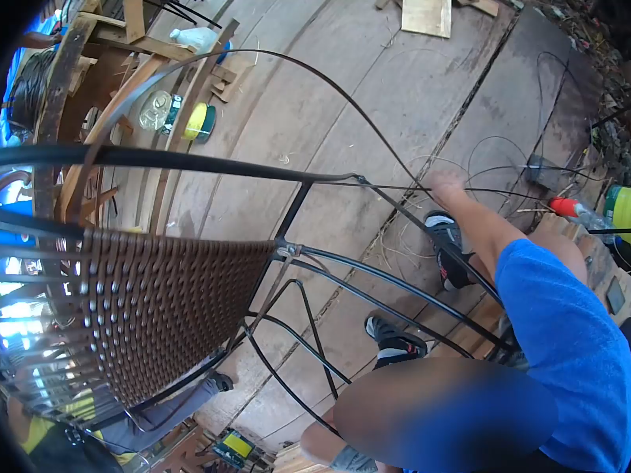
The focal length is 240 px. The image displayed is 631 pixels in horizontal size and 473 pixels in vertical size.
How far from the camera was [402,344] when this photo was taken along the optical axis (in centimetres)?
65.2

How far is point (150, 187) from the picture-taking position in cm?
115.6

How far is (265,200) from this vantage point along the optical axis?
0.835 metres

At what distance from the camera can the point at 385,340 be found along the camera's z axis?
2.297 ft

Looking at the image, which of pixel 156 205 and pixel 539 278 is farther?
pixel 156 205

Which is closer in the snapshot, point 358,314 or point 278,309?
point 358,314

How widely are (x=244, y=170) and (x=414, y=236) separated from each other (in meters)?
0.617

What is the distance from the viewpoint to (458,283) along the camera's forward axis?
558mm

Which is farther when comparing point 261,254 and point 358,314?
point 358,314

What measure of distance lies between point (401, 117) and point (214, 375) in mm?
1550

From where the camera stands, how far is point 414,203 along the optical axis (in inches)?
26.51

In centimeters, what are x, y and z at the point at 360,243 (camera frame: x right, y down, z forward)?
(14.2, 2.1, 75.8)

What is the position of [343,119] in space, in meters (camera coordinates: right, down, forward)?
(0.083, -0.369, 0.698)

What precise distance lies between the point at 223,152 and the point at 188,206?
305mm

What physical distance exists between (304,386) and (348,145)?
103.8cm

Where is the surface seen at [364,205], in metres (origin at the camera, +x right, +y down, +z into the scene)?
(0.150, -0.095, 0.725)

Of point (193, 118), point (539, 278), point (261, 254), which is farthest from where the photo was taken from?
point (193, 118)

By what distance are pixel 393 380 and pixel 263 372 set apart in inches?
28.00

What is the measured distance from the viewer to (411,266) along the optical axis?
711 millimetres

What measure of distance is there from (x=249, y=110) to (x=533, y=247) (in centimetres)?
92.4

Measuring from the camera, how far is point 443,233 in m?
0.618

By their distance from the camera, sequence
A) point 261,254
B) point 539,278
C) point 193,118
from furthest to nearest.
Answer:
point 193,118, point 261,254, point 539,278

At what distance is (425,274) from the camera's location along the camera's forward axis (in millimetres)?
700
